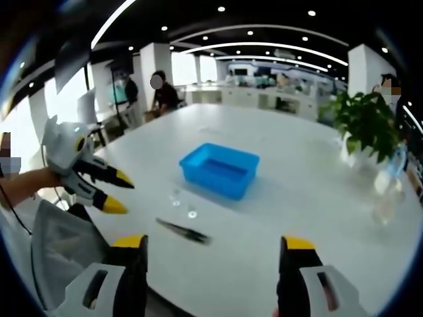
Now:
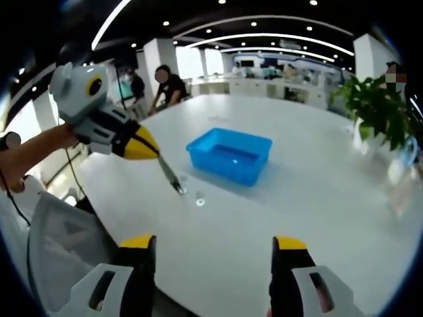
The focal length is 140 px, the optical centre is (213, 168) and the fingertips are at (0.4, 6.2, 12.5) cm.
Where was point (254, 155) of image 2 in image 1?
[242, 170]
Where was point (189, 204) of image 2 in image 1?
[181, 216]
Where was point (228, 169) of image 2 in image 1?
[218, 183]
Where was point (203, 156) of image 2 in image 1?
[194, 171]
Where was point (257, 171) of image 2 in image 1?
[245, 185]
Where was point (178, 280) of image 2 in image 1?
[173, 284]
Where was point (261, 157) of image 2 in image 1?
[249, 172]
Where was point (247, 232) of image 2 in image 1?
[236, 241]
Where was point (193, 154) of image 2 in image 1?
[185, 168]
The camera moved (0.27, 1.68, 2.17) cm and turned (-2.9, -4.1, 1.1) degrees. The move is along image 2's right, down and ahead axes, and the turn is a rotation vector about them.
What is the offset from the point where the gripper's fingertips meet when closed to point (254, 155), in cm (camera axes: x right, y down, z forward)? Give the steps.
Same point in image 1: (242, 170)
Lens distortion: small
Corrected for the turn = (242, 170) rotated by (2.9, 4.1, -1.1) degrees = (253, 162)
Shift in y = 162 - 155 = 7 px, too small to triangulate
Depth ≈ 35.0 cm
Right of the camera ≈ 10.6 cm
Down from the camera ≈ -3.3 cm
From the fingertips = (right, down, depth) - fingertips = (10.6, -3.3, 35.0) - (0.4, 6.2, 12.5) = (10.2, -9.5, 22.5) cm
If I closed now, would that point be between the fingertips? no
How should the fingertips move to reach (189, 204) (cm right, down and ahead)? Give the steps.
Same point in image 1: (181, 216)
Lens distortion: small
Corrected for the turn = (181, 216) rotated by (2.9, 4.1, -1.1) degrees = (193, 208)
Shift in x = 193 - 189 = 4 px, too small to triangulate
Depth ≈ 26.0 cm
Right of the camera ≈ -4.5 cm
Down from the camera ≈ 6.9 cm
From the fingertips = (right, down, depth) - fingertips = (-4.5, 6.9, 26.0) - (0.4, 6.2, 12.5) = (-4.9, 0.7, 13.5) cm
If I closed now, would that point be between the fingertips? no
